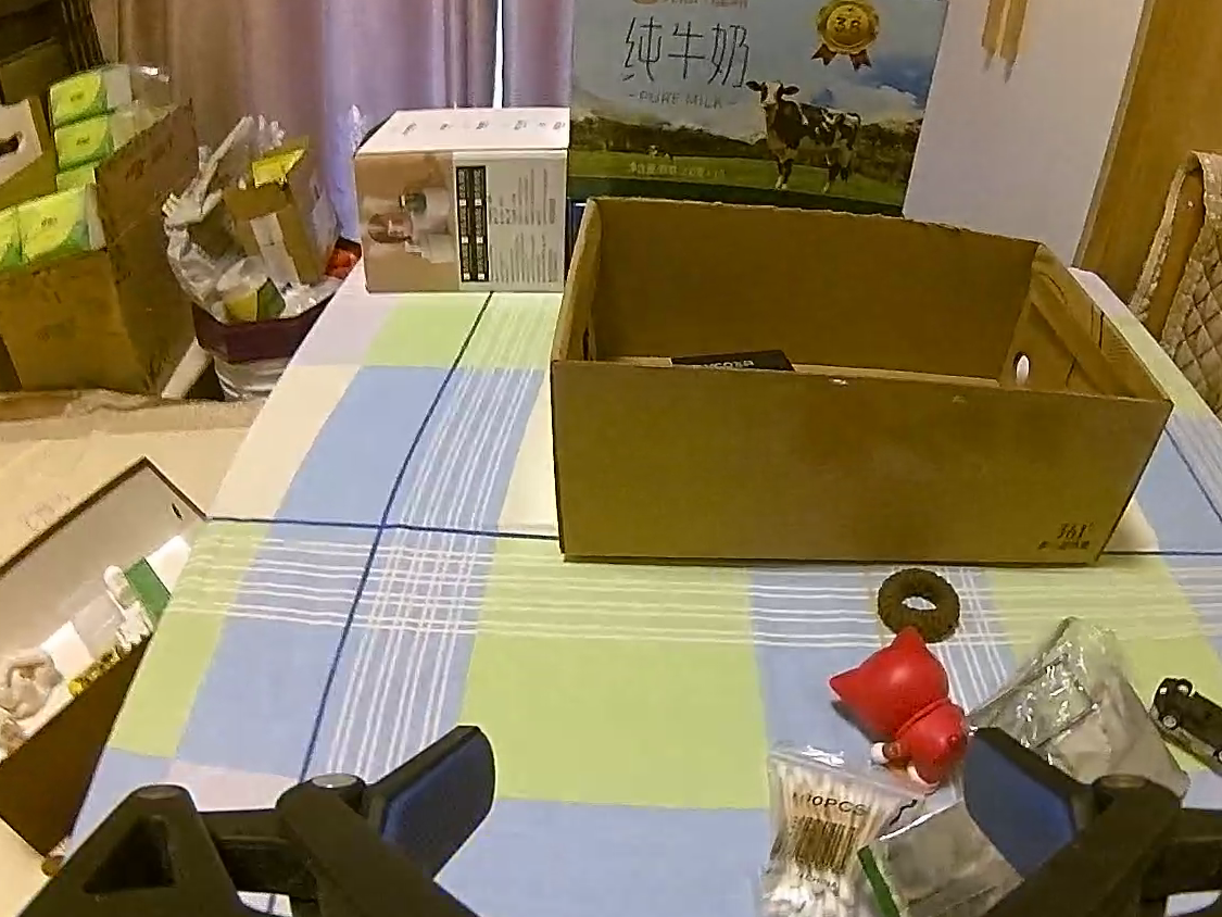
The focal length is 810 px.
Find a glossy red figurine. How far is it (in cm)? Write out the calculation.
Position in the image: (901, 698)
Edges: (878, 736), (947, 683)
Span in pixels = sqrt((947 - 878)^2 + (736 - 683)^2) = 87 px
Actual span: about 4.1 cm
Distance = focal length * actual span / span in pixels = 810 * 4.1 / 87 = 38.2 cm
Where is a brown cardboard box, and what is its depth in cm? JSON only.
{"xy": [43, 570], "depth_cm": 61.3}
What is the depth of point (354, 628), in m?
0.398
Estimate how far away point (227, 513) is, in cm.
44.3
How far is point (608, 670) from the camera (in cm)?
40.1
